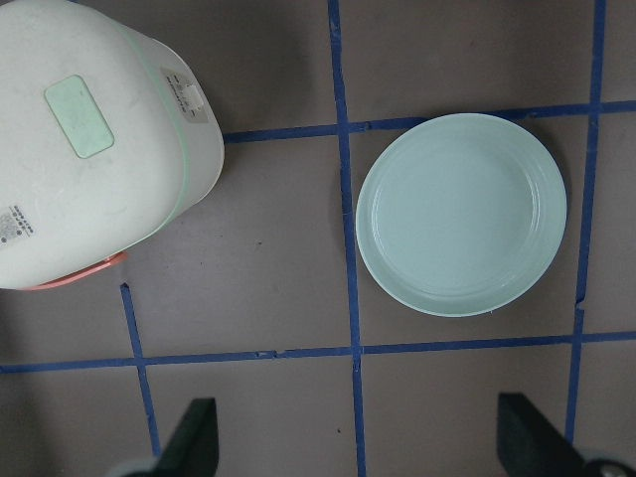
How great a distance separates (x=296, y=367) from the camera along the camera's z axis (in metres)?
0.523

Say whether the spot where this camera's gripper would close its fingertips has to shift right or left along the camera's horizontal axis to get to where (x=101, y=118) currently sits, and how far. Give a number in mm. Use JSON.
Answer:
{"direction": "left", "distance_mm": 144}

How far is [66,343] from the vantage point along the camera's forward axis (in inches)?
20.67

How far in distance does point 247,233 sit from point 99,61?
24.0 centimetres

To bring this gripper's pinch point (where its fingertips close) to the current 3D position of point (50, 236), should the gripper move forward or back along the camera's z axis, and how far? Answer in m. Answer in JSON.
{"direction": "forward", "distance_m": 0.136}

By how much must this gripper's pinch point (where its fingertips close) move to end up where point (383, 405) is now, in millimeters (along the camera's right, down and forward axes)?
(58, 137, 372)

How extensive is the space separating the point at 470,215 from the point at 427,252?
57mm

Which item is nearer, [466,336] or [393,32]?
[393,32]

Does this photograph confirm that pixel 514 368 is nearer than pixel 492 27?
No

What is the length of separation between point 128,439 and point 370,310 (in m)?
0.338

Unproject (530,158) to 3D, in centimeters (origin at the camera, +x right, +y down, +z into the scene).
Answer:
(19.7, -7.4, 43.9)

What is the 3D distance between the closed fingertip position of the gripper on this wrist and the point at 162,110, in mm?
226

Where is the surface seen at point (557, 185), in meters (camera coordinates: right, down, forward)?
(0.225, -0.048, 0.442)

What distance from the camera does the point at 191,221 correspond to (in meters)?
0.482

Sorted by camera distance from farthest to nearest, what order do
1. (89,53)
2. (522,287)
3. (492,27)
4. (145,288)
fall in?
(145,288), (522,287), (492,27), (89,53)

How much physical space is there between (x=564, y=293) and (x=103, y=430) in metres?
0.557

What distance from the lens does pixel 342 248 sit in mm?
485

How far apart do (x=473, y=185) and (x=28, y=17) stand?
380 millimetres

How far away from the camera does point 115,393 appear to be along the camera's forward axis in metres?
0.541

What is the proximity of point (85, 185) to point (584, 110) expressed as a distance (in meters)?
0.436

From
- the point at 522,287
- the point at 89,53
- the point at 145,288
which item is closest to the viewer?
the point at 89,53

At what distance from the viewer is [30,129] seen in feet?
0.909

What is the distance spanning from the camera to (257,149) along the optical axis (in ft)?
1.510

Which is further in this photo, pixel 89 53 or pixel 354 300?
pixel 354 300

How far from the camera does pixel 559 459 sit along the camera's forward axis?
111 millimetres

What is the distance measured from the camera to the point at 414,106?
444 millimetres

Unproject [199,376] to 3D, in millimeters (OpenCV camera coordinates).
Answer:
(-144, 163, 531)
